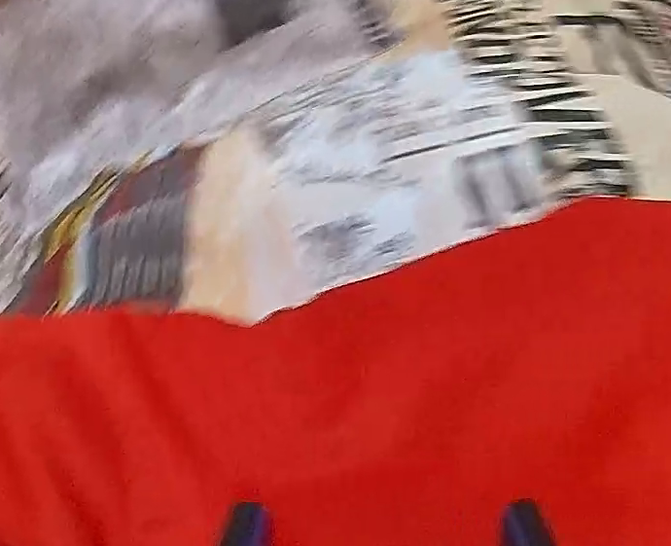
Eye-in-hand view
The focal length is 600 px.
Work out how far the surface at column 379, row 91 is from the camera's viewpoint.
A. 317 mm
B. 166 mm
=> A.
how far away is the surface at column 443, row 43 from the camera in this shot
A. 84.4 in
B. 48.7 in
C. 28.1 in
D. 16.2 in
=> D.
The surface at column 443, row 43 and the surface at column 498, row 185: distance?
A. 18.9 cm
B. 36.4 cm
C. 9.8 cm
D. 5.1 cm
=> A.
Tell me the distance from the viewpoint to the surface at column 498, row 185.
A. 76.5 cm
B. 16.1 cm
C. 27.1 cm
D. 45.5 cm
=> C.
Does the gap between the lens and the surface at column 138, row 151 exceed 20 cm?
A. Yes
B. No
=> A.
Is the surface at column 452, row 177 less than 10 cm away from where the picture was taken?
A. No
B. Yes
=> A.
